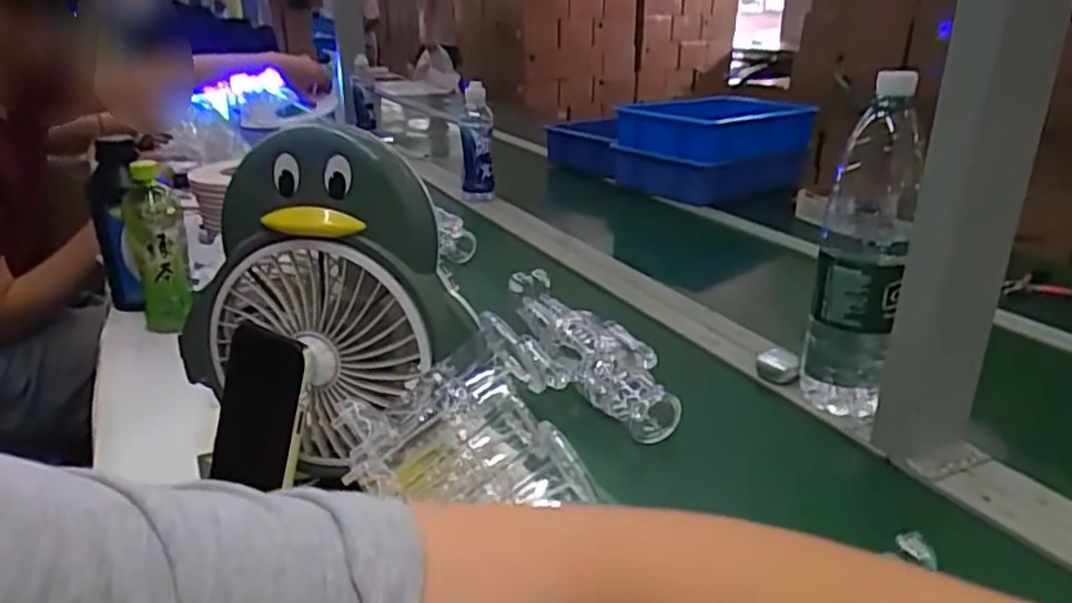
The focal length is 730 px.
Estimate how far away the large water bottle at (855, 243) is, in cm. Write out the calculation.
Opposite edges: (897, 69), (831, 414)
Actual size ~ 33.2 cm
Size in the image = sqrt((897 - 831)**2 + (414 - 69)**2) = 351 px
Distance = focal length * actual size / size in the image = 730 * 33.2 / 351 = 69.0 cm
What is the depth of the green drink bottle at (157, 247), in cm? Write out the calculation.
Opposite edges: (143, 159), (172, 333)
Actual size ~ 21.4 cm
Size in the image = sqrt((172 - 143)**2 + (333 - 159)**2) = 176 px
Distance = focal length * actual size / size in the image = 730 * 21.4 / 176 = 88.8 cm
